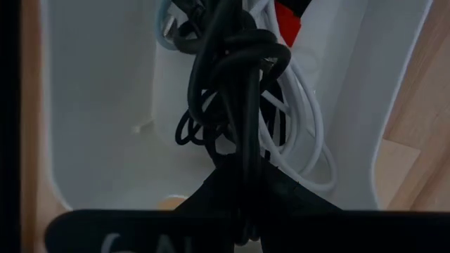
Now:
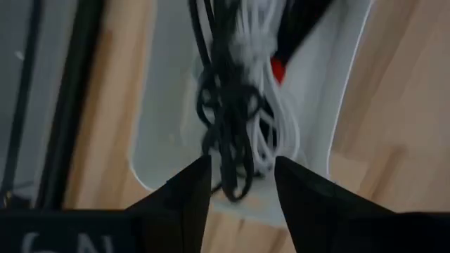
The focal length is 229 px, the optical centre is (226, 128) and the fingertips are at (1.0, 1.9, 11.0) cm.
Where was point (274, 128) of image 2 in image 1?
[283, 112]
